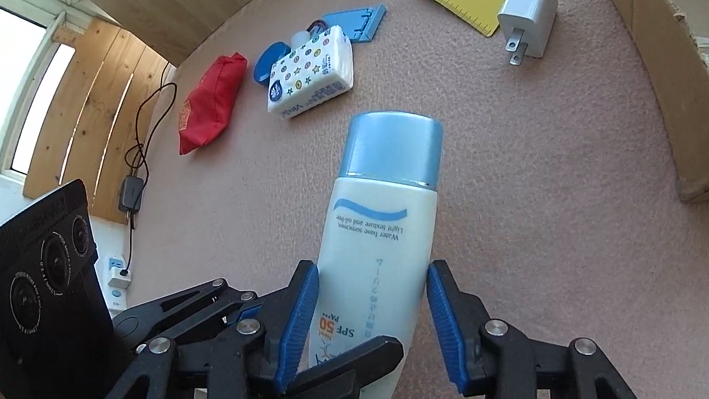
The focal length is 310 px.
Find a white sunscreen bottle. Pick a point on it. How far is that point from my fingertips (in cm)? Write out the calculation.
Where the fingertips would meet: at (373, 274), depth ≈ 12.9 cm
White sunscreen bottle: at (373, 260), depth ≈ 11.3 cm
Ahead = object depth - fingertip depth = 11.3 - 12.9 = -1.6 cm
Right of the fingertips ≈ 0.0 cm
Down from the fingertips ≈ -1.0 cm
Distance = √(ahead² + right² + down²) = √((-1.6)² + 0.0² + (-1.0)²) = 1.9 cm
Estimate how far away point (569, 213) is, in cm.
12.9
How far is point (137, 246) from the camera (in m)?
0.439
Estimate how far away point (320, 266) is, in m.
0.123
